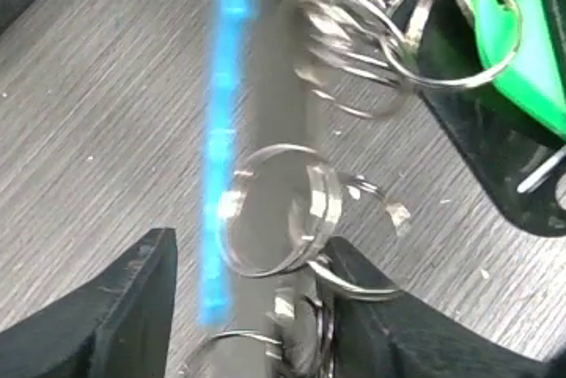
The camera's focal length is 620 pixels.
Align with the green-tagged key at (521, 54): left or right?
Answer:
Right, that's it.
